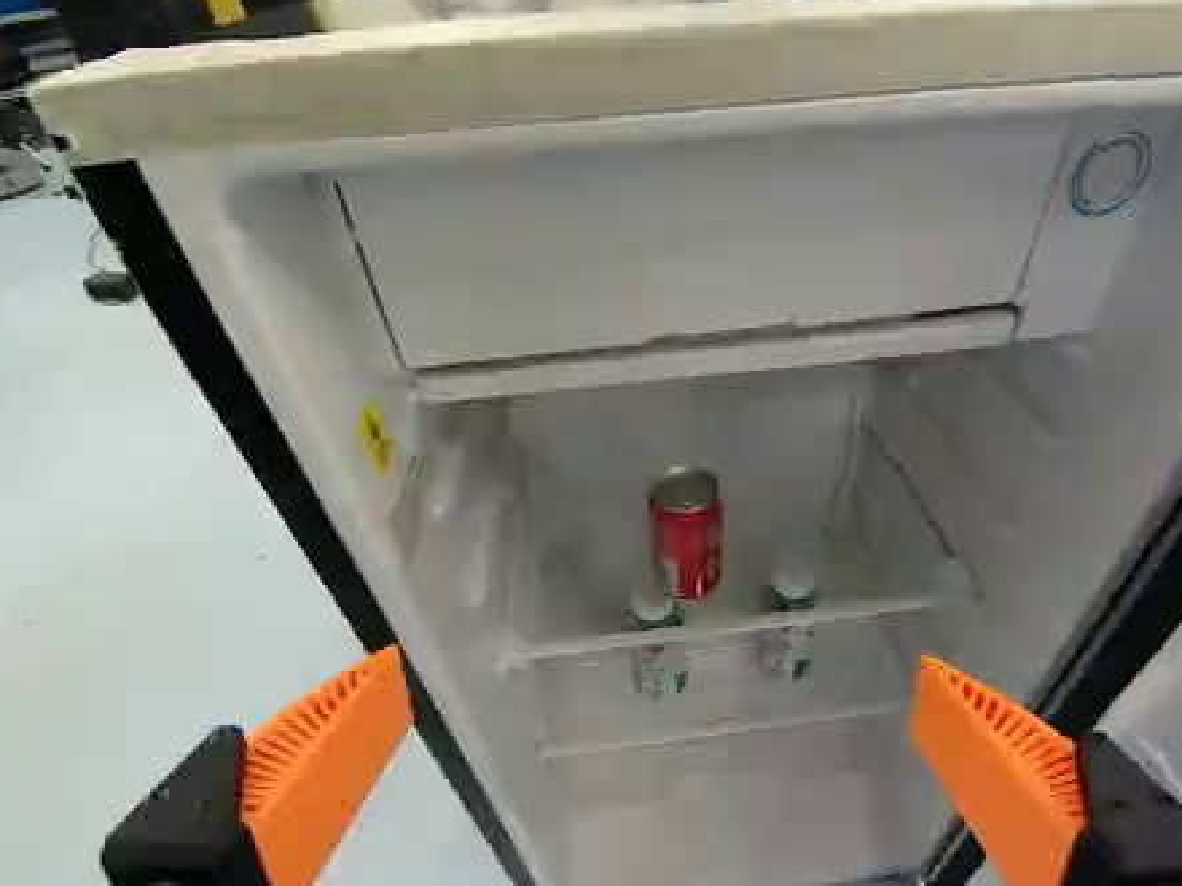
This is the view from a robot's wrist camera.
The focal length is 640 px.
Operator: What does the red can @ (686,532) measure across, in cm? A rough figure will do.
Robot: 6 cm.
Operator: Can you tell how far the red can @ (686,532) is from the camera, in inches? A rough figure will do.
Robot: 20 in.
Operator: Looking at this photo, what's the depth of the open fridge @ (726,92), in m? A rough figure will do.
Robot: 0.20 m.
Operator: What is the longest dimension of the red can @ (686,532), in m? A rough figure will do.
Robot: 0.11 m.
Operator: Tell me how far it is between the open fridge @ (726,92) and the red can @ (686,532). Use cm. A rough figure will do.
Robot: 33 cm.
